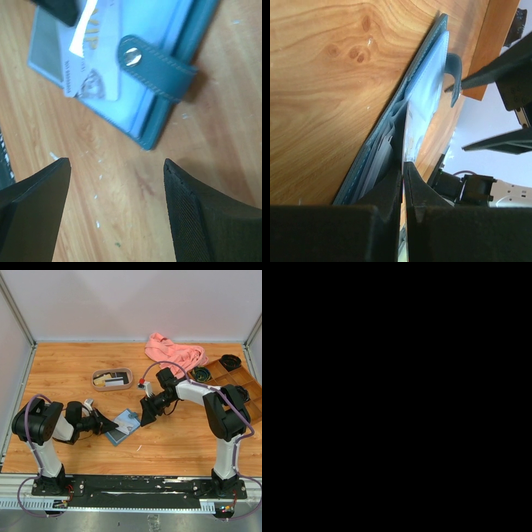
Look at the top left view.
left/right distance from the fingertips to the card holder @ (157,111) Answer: 2.7cm to the right
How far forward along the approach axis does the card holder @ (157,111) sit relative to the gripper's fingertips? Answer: 2.5cm
